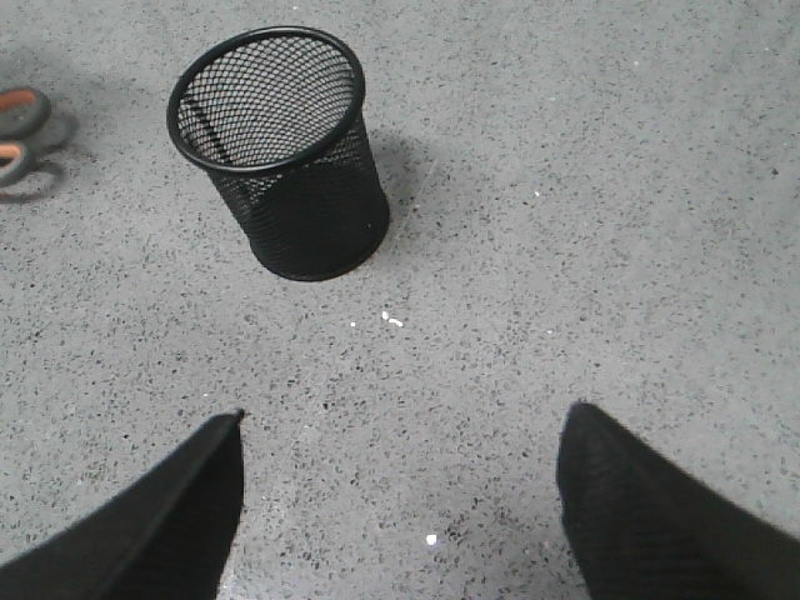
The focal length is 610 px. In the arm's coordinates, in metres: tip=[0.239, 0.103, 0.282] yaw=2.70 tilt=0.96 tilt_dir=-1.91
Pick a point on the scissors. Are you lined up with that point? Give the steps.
Scissors: at (23, 105)
Where the gripper would land if it went straight down: (469, 584)
Gap right in the image ≈ -0.284 m
Gap up in the image ≈ 0.314 m
Image right, in the arm's axes = (cos(yaw), sin(yaw)) = (cos(2.70), sin(2.70)) = (-0.904, 0.427)
Image up, in the arm's axes = (-sin(yaw), cos(yaw)) = (-0.427, -0.904)
Move = gap right × image right + gap up × image up = -0.284 × (-0.904, 0.427) + 0.314 × (-0.427, -0.904) = (0.123, -0.405) m
Goal = tip + move = (0.239, 0.103) + (0.123, -0.405) = (0.362, -0.302) m
Length of the move = √(0.123² + (-0.405)²) = 0.423 m
Lined up (within 0.02 m)? 0.423 ≥ 0.02, so no
